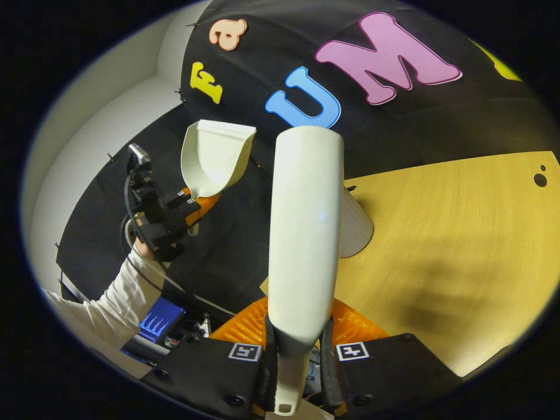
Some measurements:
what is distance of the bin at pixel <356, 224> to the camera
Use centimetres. Estimated at 61.6 centimetres.
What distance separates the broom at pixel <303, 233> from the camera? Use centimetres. Depth: 8.5 centimetres.
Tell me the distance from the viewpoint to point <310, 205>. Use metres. Close to 0.086 metres.
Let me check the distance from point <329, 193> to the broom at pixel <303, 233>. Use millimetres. I get 25 millimetres.
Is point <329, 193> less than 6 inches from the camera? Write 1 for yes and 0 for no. 1
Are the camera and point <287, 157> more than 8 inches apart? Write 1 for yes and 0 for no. 0
